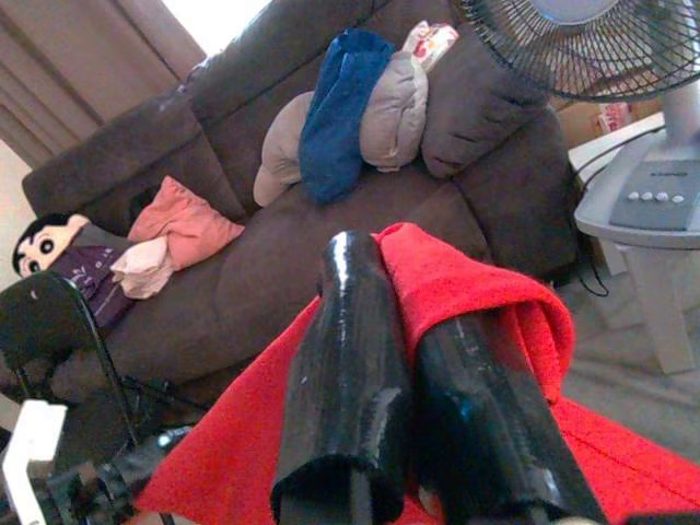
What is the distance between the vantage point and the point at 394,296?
0.223 feet

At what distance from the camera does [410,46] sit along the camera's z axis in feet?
3.96

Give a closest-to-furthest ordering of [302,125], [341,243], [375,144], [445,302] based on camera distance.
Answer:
[445,302] < [341,243] < [375,144] < [302,125]

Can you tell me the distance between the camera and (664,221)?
602 mm

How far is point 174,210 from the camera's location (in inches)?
57.70

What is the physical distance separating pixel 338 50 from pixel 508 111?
429 millimetres

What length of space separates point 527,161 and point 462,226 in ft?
0.62

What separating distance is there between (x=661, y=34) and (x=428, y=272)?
0.56 metres

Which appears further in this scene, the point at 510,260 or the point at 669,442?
the point at 510,260

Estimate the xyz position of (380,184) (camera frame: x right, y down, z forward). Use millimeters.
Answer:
(82, -172, 1051)

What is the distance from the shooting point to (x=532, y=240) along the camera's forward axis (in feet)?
3.25

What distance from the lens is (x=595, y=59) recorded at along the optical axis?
525 millimetres

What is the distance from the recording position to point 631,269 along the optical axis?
695mm

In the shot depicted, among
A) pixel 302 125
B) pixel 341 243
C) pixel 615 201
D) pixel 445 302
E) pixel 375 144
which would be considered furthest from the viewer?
pixel 302 125

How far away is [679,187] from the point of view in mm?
609

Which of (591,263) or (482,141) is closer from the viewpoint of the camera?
(482,141)

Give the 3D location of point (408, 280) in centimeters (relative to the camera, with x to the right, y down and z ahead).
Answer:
(1.0, 0.4, 7.1)

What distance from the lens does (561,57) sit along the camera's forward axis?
21.62 inches

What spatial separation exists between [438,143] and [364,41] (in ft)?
1.17

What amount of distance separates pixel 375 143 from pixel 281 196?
450 mm

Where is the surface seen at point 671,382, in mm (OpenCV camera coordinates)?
(609, 237, 807)

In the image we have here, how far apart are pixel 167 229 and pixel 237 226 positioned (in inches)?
8.70

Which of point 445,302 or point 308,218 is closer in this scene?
point 445,302
